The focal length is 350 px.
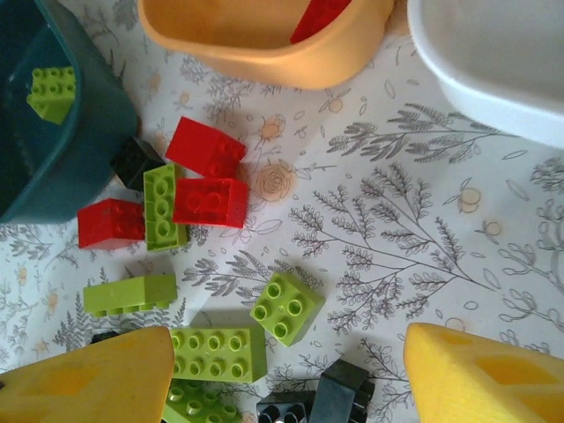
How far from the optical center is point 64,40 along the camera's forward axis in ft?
0.824

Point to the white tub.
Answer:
(493, 79)

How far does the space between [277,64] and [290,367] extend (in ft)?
0.587

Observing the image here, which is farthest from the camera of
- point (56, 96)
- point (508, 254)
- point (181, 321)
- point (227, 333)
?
point (56, 96)

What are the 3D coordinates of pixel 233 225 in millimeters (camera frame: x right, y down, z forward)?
(-34, 9, 226)

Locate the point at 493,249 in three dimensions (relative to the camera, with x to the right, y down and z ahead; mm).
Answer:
(108, 20, 177)

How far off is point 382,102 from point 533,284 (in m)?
0.129

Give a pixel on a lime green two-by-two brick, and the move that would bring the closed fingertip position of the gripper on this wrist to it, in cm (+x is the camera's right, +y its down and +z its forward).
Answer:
(288,307), offset (0.1, 1.9, 10.2)

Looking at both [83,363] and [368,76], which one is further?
[368,76]

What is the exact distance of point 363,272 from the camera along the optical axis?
203 millimetres

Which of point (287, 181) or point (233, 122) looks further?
point (233, 122)

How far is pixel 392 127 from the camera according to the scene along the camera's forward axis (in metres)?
0.208

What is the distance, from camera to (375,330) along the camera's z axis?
7.71 inches

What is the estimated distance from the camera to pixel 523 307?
0.550 ft

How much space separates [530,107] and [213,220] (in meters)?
0.177

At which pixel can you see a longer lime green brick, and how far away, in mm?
(218, 353), 215 mm

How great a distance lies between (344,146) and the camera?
0.719ft

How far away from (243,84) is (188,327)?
0.186 metres

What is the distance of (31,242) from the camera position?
0.348m

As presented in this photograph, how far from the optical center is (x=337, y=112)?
0.736ft
